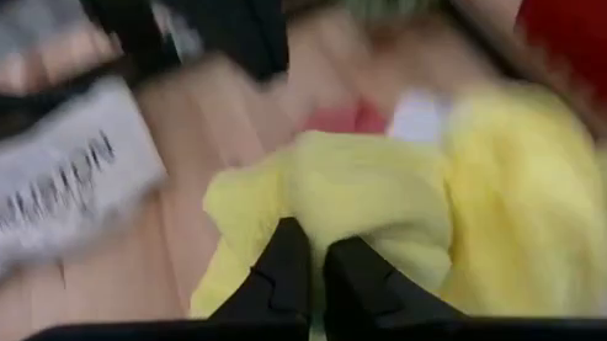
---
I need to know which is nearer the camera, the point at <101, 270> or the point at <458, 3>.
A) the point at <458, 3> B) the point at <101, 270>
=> B
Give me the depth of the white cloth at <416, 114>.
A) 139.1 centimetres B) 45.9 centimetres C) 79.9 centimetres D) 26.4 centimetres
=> B
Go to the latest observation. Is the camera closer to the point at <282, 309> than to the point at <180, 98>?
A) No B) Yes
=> B
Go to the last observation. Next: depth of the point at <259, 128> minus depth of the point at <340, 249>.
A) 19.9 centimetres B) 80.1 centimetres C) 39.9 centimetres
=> C
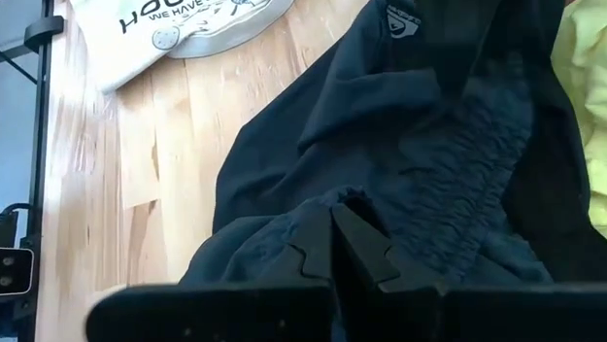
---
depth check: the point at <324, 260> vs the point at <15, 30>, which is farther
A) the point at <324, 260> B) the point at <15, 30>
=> B
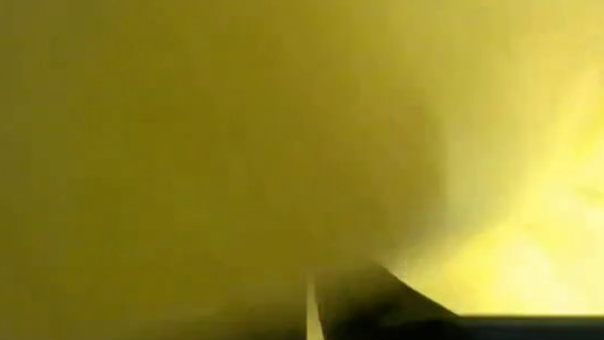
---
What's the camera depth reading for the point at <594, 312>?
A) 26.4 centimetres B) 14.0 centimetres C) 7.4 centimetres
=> B
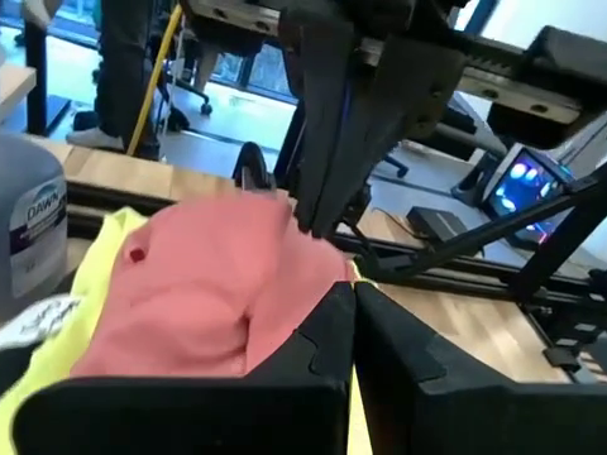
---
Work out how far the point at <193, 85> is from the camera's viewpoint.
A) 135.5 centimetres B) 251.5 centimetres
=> B
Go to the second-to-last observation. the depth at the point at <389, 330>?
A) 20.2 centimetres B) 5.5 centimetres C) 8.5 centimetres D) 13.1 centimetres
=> B
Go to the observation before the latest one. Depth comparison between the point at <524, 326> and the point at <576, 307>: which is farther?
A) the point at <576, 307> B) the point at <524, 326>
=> A
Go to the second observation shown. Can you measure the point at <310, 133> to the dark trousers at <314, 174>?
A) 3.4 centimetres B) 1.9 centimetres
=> A
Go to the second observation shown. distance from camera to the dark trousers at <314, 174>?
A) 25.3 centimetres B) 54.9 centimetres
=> A
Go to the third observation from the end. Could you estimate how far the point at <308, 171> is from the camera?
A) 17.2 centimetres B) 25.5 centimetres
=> B
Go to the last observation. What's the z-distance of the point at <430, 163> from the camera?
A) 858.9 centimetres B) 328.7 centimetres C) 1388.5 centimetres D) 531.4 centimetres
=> B
